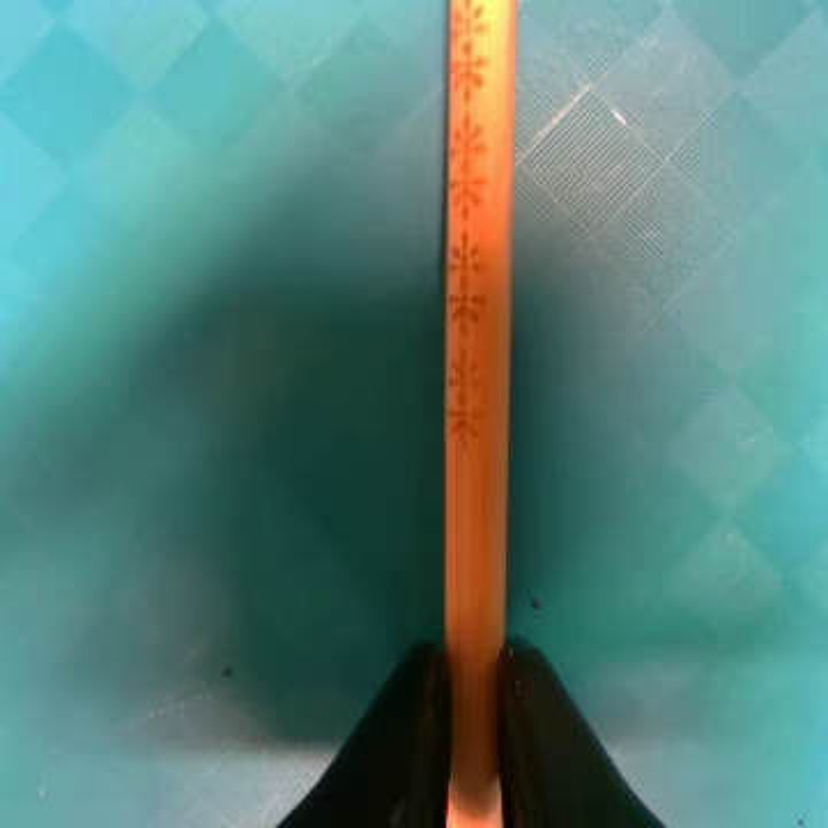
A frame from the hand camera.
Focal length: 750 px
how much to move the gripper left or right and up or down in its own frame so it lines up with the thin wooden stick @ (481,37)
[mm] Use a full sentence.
The sideways and vertical offset from the gripper's axis to the thin wooden stick @ (481,37) is 1mm to the right and 75mm up.
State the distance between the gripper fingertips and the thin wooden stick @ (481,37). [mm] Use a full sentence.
From the end effector fingertips to the thin wooden stick it is 79mm.
